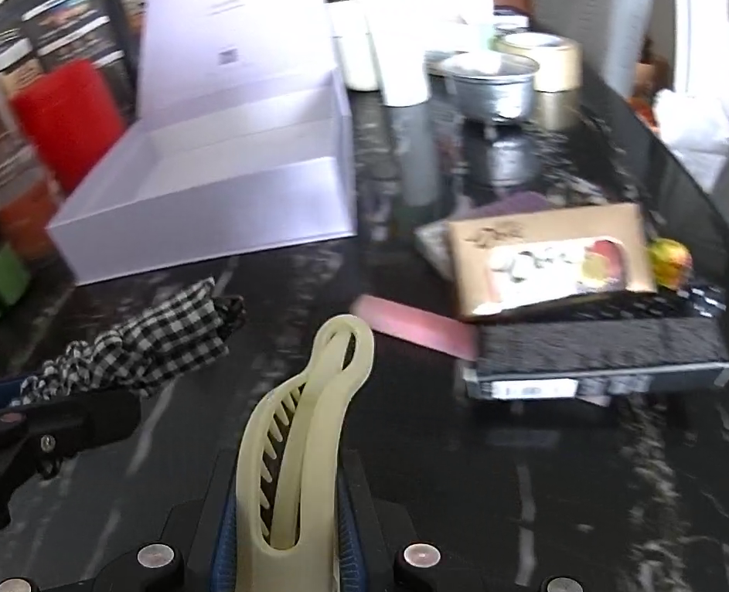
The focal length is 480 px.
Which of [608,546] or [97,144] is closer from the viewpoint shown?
[608,546]

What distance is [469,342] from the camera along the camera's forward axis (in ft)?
0.758

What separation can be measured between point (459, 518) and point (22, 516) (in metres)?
0.219

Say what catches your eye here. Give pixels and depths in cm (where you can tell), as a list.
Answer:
- black marble-look table (647, 468): 16.6 cm
- long black printed carton (601, 360): 17.3 cm
- window (554, 267)
- metal bowl (496, 90): 37.4 cm
- red container (67, 120): 36.4 cm

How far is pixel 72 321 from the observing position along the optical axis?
300 mm

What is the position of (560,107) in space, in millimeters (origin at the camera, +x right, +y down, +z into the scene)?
(207, -196, 438)

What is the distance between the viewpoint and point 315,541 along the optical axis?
0.300 feet

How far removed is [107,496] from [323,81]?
41.5cm

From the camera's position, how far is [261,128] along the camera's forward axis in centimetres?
47.7

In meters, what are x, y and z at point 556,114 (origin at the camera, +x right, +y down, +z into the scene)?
(0.195, -0.181, 0.424)

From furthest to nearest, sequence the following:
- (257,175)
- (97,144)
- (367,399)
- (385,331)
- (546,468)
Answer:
1. (97,144)
2. (257,175)
3. (385,331)
4. (367,399)
5. (546,468)

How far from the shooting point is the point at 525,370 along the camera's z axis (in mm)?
179

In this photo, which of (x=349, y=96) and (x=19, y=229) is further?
(x=349, y=96)

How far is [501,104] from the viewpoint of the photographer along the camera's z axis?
0.385 m

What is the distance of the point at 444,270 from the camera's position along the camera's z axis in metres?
0.261

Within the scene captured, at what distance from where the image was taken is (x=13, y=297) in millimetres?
323

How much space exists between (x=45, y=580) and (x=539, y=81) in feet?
1.950

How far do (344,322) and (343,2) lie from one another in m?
0.448
